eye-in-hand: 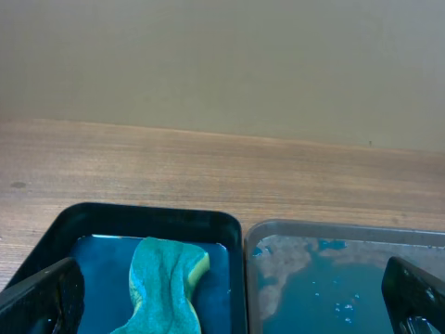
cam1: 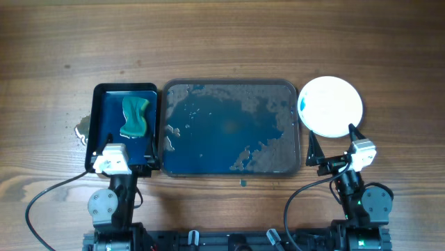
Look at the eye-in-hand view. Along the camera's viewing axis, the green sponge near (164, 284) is 25.7 cm out.
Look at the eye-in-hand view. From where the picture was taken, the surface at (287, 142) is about 60.9 cm away.
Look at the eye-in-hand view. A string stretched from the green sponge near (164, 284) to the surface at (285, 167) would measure 32.5 cm.
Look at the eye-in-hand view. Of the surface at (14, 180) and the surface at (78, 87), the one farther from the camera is the surface at (78, 87).
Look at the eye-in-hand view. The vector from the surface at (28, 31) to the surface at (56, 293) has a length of 59.5 cm.
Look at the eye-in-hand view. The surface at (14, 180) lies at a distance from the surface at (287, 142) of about 46.3 cm.
